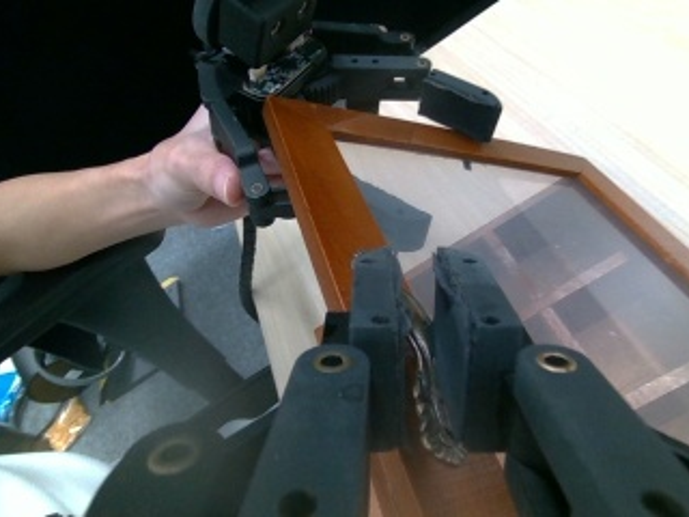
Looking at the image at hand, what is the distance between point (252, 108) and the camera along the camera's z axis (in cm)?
21.0

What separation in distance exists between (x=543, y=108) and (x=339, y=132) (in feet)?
0.870

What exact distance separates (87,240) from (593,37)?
46.4 cm

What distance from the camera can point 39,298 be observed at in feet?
1.392

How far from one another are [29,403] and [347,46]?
6.899 ft

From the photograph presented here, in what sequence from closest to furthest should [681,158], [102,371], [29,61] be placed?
[681,158] → [29,61] → [102,371]

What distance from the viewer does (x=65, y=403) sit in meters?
1.726

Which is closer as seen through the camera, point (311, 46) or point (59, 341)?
point (311, 46)

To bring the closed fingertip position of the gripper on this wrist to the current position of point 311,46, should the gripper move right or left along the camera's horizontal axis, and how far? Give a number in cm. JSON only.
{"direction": "left", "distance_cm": 3.2}

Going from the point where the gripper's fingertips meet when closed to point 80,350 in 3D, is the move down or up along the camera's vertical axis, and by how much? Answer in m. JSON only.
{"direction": "down", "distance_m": 0.281}

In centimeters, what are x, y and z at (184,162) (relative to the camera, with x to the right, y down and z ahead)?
(-7.9, -4.8, 23.7)

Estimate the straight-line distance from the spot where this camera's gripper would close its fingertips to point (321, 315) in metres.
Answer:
0.281

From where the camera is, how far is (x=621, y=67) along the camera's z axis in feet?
1.221

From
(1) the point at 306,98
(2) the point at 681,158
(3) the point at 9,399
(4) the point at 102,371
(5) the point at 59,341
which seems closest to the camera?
(1) the point at 306,98

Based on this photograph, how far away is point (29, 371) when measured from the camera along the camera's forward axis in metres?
1.534

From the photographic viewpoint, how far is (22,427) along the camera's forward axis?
5.843 ft

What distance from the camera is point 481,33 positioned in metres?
0.491

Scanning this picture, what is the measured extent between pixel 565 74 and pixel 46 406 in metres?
2.009

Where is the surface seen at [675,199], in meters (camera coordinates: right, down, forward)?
(0.218, -0.039, 0.293)

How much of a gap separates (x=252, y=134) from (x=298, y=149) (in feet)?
0.128

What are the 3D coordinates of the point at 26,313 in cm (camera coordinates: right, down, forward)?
(-28.1, 4.9, 43.1)

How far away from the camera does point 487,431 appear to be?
8.2 centimetres

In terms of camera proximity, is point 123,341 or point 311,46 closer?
point 311,46

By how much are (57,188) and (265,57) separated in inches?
9.38

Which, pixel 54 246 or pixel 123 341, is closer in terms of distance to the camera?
pixel 54 246

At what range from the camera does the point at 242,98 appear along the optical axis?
0.209m

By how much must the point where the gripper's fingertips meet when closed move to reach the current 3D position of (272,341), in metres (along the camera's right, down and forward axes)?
(-0.076, 0.064, 0.289)
